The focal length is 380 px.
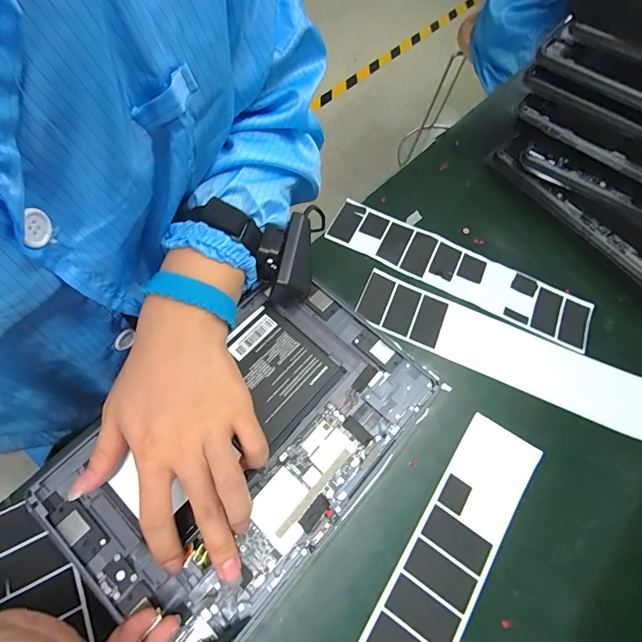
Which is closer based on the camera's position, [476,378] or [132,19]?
[132,19]

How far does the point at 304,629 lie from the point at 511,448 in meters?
0.202

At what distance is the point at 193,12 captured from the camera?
0.197 m

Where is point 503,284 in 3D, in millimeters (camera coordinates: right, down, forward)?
(182, -37, 378)

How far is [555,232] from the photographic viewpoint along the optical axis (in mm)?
403

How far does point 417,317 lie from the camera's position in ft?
1.179

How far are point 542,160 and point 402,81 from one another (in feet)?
4.888

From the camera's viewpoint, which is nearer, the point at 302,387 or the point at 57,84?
the point at 57,84

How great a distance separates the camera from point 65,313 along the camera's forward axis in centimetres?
25.4

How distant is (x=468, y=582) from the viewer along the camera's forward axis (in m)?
0.275

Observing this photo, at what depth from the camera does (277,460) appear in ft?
0.899

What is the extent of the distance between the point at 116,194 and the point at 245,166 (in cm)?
10.8

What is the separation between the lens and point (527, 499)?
0.297m

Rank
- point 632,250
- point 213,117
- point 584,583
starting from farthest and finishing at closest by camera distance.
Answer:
1. point 632,250
2. point 584,583
3. point 213,117

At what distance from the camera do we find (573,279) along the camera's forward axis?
16.09 inches

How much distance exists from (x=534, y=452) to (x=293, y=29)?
0.370 m

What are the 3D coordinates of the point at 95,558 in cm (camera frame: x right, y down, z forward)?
(-14.4, 15.1, 24.3)

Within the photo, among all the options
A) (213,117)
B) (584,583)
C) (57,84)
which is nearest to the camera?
(57,84)

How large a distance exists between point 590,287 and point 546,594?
0.943ft

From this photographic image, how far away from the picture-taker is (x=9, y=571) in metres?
0.260

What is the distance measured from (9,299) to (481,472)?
339 mm

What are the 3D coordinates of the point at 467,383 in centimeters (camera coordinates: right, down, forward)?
(12.7, 5.4, 33.0)

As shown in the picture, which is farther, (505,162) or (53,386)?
(505,162)
